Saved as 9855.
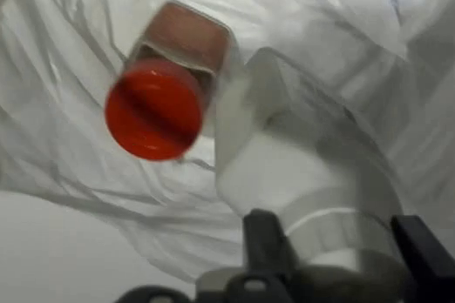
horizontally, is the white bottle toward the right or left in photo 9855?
Right
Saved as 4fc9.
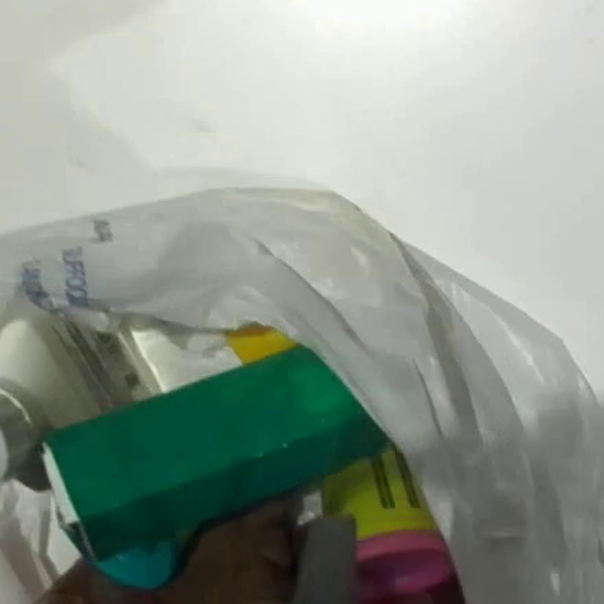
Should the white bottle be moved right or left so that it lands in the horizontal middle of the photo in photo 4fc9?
Right
